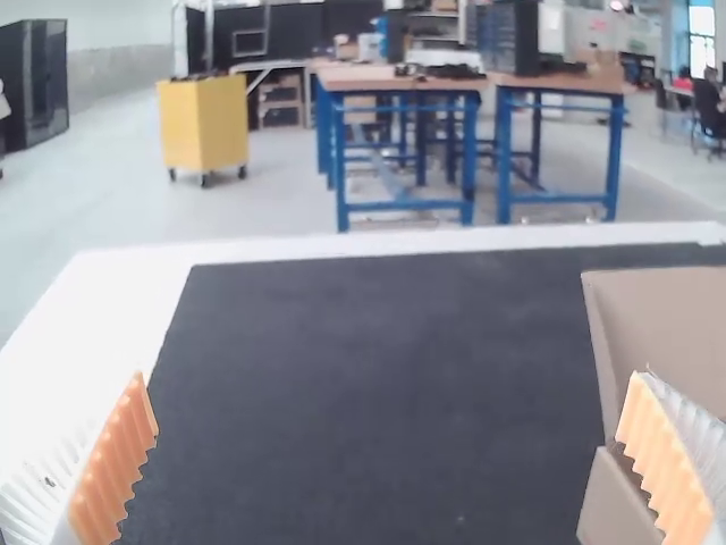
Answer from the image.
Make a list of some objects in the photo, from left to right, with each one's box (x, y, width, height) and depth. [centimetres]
black cabinet: [0, 19, 69, 132], 582.6 cm
yellow cart: [158, 74, 90, 113], 427.0 cm
cardboard box: [279, 74, 22, 15], 651.3 cm
blue workbench: [316, 65, 171, 168], 276.3 cm
cardboard box: [335, 43, 23, 17], 439.9 cm
black cabinet: [472, 0, 69, 77], 256.0 cm
blue workbench: [493, 75, 133, 149], 415.9 cm
cardboard box: [577, 267, 149, 278], 42.5 cm

